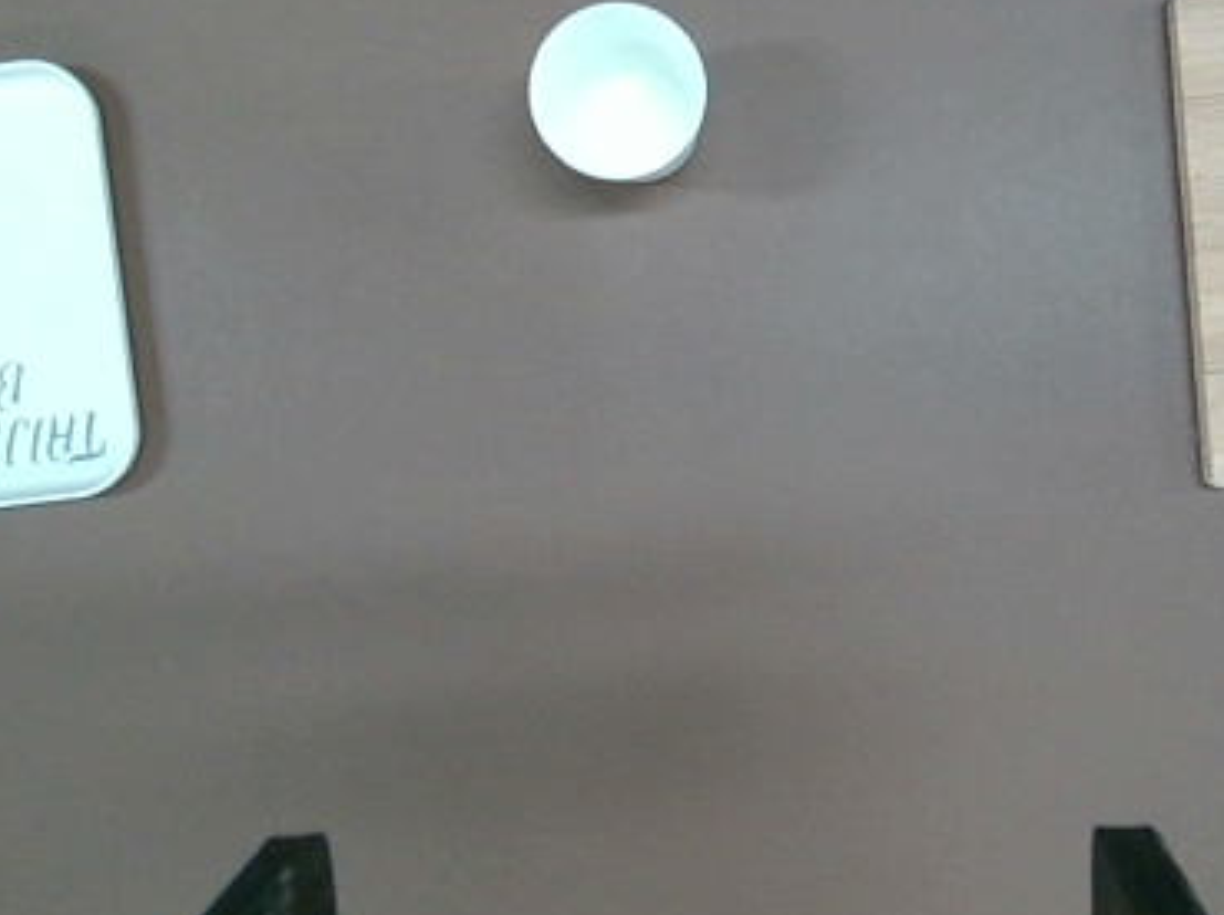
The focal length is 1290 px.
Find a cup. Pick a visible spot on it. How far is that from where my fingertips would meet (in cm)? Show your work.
Where the fingertips would meet: pixel (713, 853), depth ≈ 16.4 cm
Cup: pixel (615, 91), depth ≈ 59.6 cm
Ahead = object depth − fingertip depth = 59.6 − 16.4 = 43.2 cm
Right of the fingertips ≈ -7.4 cm
Down from the fingertips ≈ -19.7 cm
Total distance = √(ahead² + right² + down²) = √(43.2² + (-7.4)² + (-19.7)²) = 48.1 cm
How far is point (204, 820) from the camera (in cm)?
65.2
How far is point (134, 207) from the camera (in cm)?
64.6
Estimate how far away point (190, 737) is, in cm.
65.1
